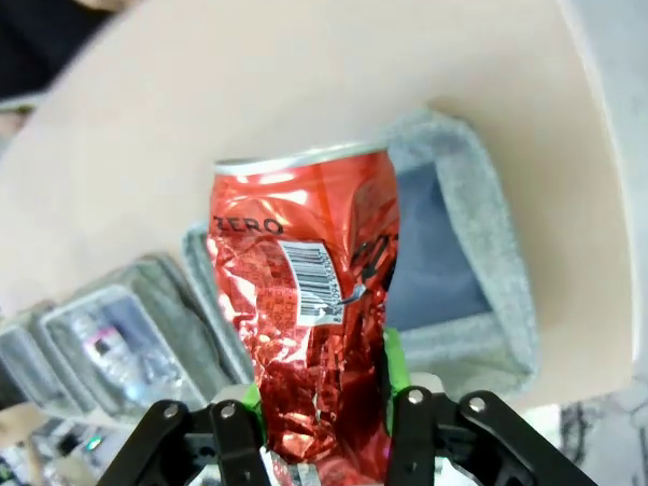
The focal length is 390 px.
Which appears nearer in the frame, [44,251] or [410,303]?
[410,303]

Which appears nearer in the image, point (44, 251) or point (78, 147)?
point (78, 147)

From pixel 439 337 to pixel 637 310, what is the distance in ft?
0.697

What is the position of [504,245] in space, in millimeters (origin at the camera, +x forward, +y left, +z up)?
(253, -125, -1)

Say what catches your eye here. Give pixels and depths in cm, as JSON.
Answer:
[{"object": "crushed red can", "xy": [306, 343], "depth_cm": 10.5}]

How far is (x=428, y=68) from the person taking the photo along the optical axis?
294 mm

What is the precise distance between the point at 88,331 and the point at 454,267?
51.0 centimetres

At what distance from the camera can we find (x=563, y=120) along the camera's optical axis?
270 millimetres

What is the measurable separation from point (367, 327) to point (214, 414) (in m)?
0.050

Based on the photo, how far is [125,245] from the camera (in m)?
0.481

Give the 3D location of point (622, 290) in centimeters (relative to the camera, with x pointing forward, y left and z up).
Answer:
(29.6, -28.4, -4.2)

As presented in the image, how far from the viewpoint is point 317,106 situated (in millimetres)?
337

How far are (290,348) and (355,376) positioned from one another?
0.074ft

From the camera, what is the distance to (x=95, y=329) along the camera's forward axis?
20.20 inches

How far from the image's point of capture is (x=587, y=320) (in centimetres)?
32.0

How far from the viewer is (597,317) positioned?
0.315 metres

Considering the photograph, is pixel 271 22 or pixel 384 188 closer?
pixel 384 188

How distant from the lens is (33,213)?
53.8cm
